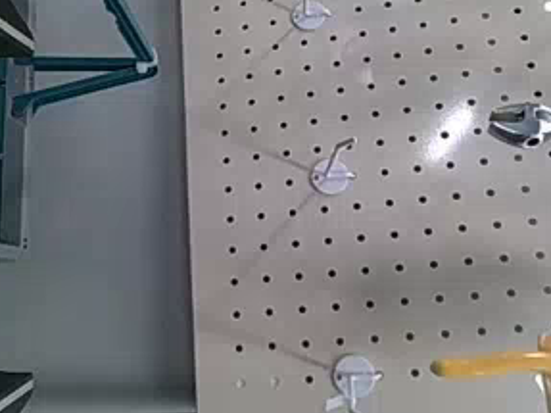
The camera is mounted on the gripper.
(1) Between pixel (256, 377) and pixel (31, 214), which is further from where the shot was taken?
Solution: Pixel (31, 214) is the farther one.
(2) Depth of pixel (18, 160) from the viewer?
Solution: It's roughly 309 mm from the lens.
(3) What depth would a depth sensor at the camera report for pixel (221, 45)?
Solution: It's about 431 mm away.
(4) Tell me the depth offset from pixel (288, 364) to pixel (361, 75).
Solution: 59 mm, approximately.
